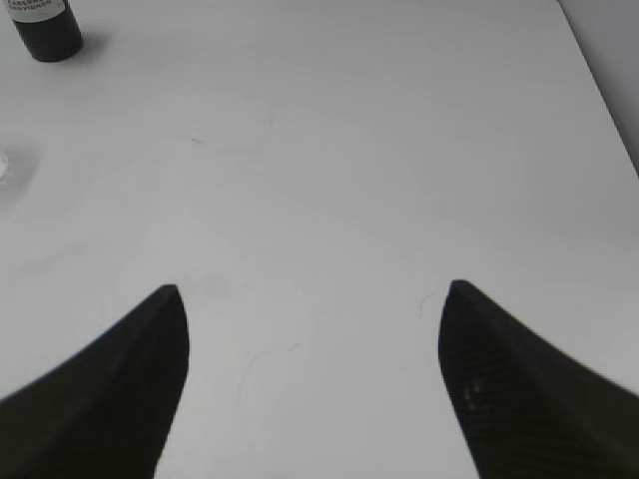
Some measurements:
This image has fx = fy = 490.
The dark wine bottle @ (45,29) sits 51.3 centimeters from the camera.
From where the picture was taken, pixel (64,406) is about 7.1 centimeters away.
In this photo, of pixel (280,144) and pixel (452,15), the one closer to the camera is pixel (280,144).
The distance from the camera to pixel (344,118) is 48.4 centimeters.
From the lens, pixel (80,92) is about 50.8 centimeters away.
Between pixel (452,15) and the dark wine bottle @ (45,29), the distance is 45.3 centimeters.
